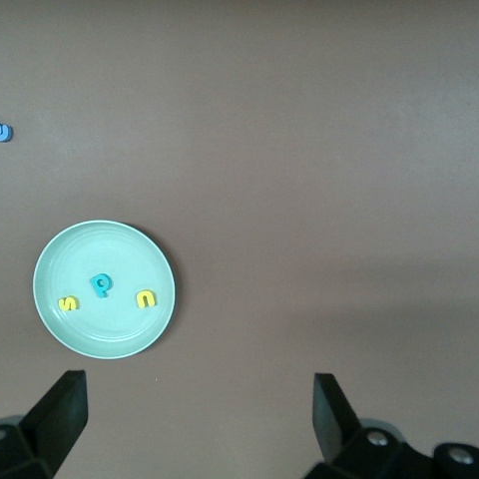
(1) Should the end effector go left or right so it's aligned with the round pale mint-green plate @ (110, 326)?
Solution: Left.
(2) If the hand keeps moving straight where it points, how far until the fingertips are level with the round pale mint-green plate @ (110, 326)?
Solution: 15 inches.
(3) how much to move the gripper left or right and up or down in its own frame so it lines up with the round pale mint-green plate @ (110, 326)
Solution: 6 inches left, 4 inches down.
